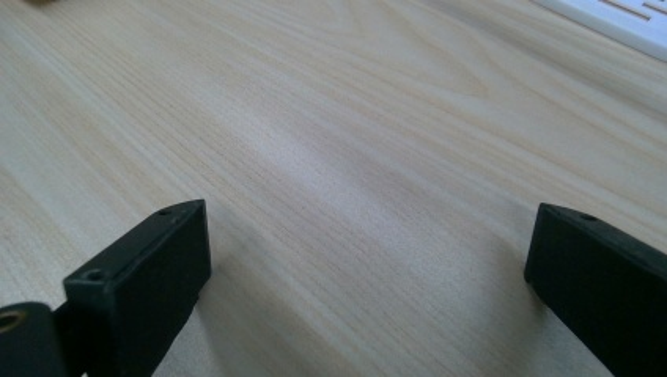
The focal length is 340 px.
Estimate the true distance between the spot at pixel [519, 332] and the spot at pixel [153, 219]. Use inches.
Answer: 3.8
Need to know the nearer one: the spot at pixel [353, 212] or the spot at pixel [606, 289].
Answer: spot at pixel [606, 289]
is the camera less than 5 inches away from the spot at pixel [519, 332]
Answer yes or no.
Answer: Yes
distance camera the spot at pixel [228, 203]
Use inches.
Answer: 4.3
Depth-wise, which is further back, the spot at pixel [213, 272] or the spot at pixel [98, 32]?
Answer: spot at pixel [98, 32]
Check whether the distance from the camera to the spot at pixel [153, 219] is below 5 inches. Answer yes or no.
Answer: Yes
